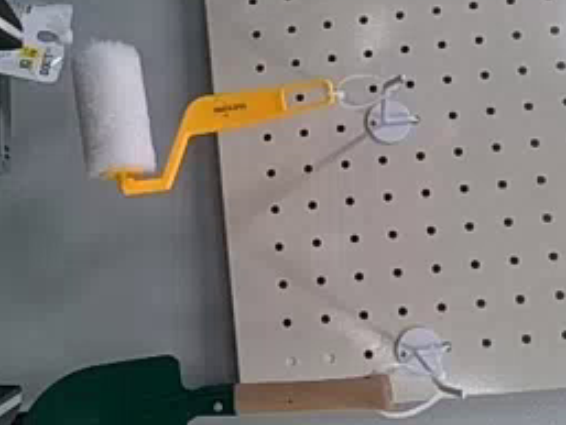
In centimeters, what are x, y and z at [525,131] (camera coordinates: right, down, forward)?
(18.5, -6.2, 37.8)

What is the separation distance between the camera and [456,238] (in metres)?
0.369

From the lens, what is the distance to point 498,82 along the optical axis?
382 mm

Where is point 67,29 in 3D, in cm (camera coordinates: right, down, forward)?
(-12.8, -10.9, 27.4)

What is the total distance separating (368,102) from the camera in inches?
15.02

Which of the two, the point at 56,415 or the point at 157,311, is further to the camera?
the point at 157,311

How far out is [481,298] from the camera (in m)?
0.364

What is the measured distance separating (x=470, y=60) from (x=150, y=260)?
0.306 meters

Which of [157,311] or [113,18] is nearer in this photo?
[157,311]

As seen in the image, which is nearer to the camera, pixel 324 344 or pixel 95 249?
pixel 324 344

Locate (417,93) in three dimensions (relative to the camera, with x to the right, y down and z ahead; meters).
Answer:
(0.104, -0.093, 0.382)

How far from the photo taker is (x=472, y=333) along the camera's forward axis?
36.1 cm

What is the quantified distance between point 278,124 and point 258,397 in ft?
0.683

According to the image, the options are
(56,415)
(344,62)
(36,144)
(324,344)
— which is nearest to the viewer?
(56,415)

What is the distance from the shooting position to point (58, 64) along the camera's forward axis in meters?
0.262

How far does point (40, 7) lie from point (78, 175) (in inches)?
6.59

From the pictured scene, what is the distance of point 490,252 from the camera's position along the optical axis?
1.206 ft

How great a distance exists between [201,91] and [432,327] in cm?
27.1

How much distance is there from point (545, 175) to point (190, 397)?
0.304m

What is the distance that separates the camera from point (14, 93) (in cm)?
42.6

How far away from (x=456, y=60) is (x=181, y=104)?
0.751 ft

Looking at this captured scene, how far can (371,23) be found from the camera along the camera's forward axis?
390mm

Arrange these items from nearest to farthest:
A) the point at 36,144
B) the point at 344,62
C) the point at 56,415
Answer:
the point at 56,415 → the point at 344,62 → the point at 36,144
